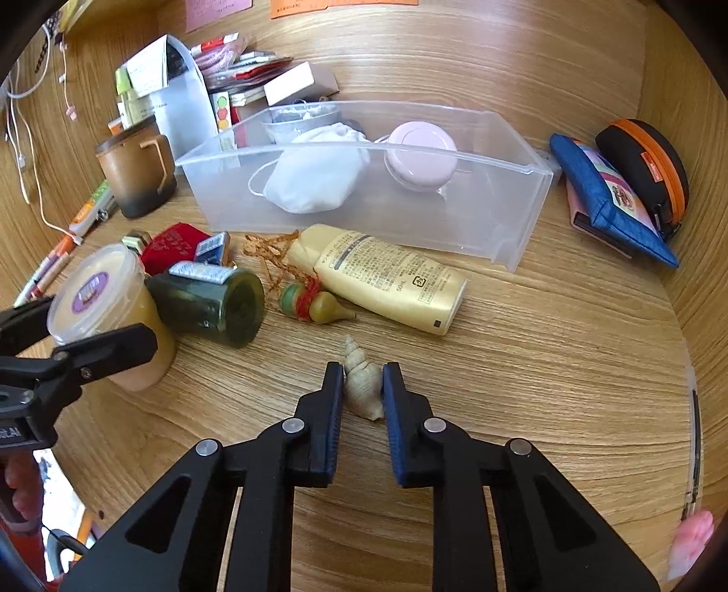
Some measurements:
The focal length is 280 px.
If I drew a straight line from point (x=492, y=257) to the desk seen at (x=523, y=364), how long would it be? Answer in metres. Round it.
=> approx. 0.08 m
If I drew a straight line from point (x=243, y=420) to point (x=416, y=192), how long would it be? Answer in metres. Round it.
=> approx. 0.15 m
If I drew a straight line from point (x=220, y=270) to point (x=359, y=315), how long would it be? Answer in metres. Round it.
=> approx. 0.08 m
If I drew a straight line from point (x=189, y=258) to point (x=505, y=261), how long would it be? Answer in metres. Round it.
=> approx. 0.23 m
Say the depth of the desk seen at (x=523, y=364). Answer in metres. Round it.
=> approx. 0.13 m
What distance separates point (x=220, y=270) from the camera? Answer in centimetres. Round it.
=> approx. 13 cm
